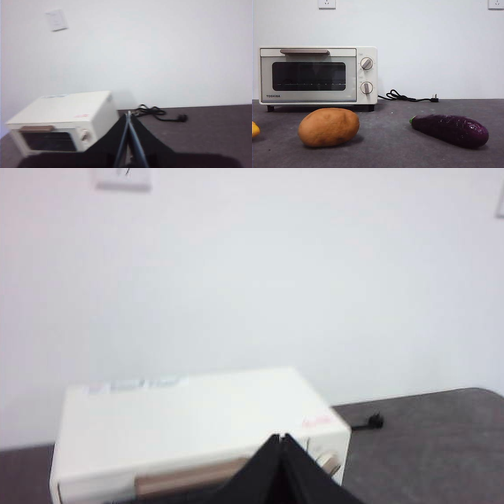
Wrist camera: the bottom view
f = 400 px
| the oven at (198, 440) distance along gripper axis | 0.322 metres. |
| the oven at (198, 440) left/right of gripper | Left. |
